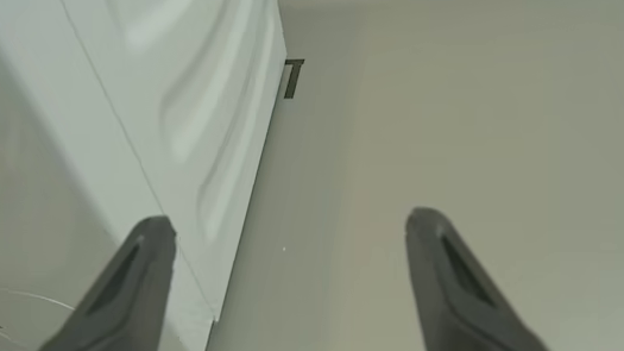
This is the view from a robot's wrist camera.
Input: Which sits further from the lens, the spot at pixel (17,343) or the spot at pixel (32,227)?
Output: spot at pixel (17,343)
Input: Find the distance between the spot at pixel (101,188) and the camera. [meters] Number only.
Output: 0.306
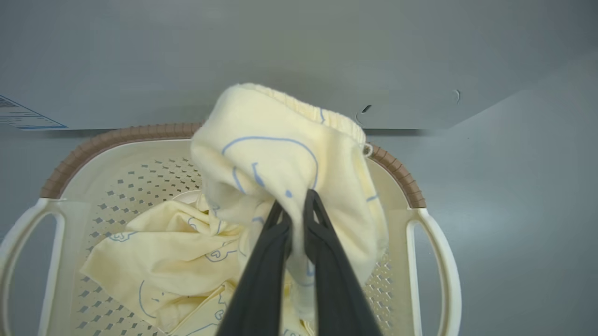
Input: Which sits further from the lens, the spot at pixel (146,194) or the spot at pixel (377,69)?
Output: spot at pixel (146,194)
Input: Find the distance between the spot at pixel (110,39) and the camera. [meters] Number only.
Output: 0.143
